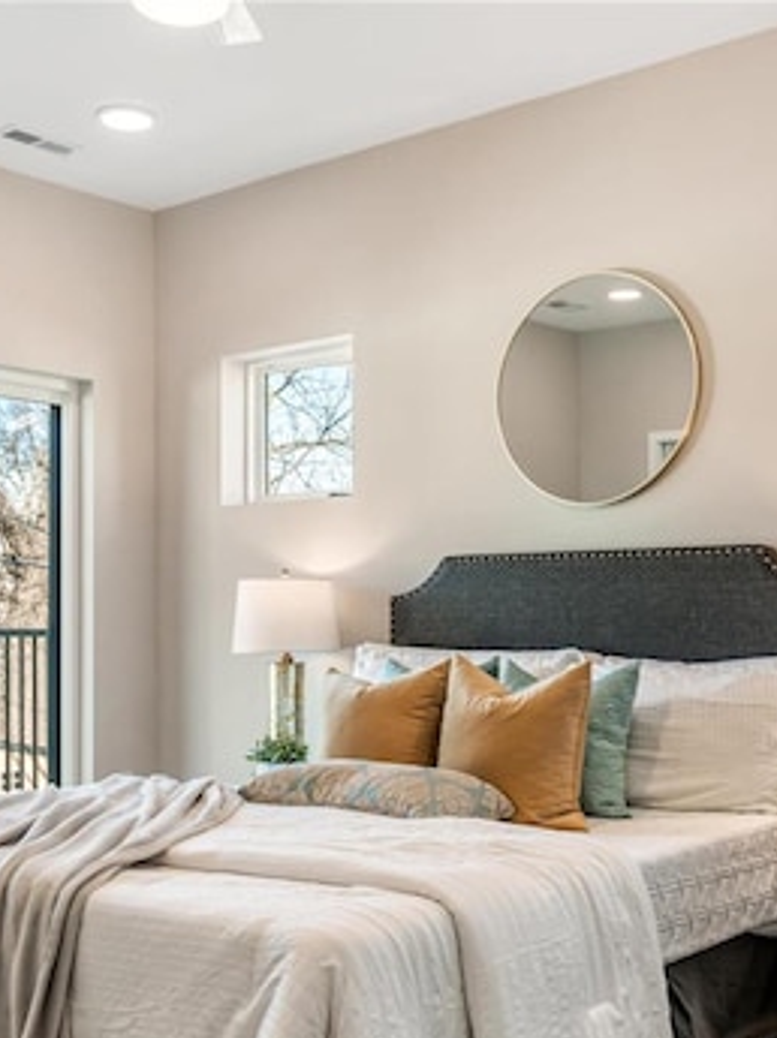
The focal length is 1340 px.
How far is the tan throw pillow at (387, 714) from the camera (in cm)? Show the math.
Opposite edges: (327, 713), (443, 713)
True size ≈ 31.3 cm
Size in the image = 443 − 327 = 116 px
Depth = focal length × true size ÷ size in the image = 1340 × 31.3 ÷ 116 = 361.6 cm
